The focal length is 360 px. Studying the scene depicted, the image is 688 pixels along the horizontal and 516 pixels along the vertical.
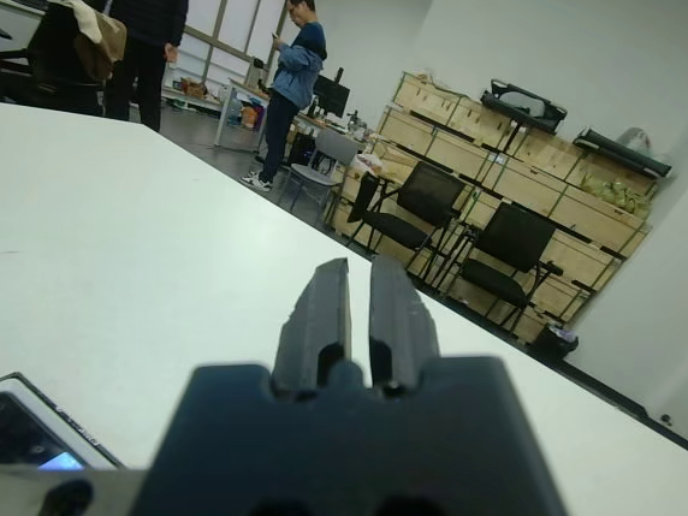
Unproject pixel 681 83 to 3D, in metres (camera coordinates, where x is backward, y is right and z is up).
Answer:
(-2.319, 2.265, 1.176)

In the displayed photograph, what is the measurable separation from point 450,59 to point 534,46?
0.642 m

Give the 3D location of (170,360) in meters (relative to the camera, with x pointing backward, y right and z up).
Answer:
(-0.289, -0.140, -0.083)

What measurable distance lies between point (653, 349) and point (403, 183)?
1.936 m

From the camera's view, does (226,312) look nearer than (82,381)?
No

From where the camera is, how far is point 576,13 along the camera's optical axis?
259.7cm

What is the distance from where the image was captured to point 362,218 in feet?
7.676

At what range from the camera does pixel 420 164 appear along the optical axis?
267.0 cm

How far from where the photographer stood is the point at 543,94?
273.8cm

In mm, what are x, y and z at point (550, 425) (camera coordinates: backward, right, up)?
(-420, 256, -207)

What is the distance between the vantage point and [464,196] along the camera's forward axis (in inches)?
103.82

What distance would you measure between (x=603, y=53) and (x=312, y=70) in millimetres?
2127

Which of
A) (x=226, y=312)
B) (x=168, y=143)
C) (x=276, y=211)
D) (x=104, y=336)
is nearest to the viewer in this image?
(x=104, y=336)

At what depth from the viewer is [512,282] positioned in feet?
7.483

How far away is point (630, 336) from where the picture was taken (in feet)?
6.995

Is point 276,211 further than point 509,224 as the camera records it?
No

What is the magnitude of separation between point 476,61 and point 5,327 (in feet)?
11.243

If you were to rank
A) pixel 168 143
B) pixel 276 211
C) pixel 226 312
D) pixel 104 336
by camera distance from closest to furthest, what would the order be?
pixel 104 336 → pixel 226 312 → pixel 276 211 → pixel 168 143

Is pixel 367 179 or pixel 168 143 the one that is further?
pixel 367 179

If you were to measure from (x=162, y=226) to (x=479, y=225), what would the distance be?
7.943 feet

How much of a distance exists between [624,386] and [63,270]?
112.53 inches

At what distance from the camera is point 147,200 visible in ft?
1.743

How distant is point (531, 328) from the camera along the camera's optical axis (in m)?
2.454
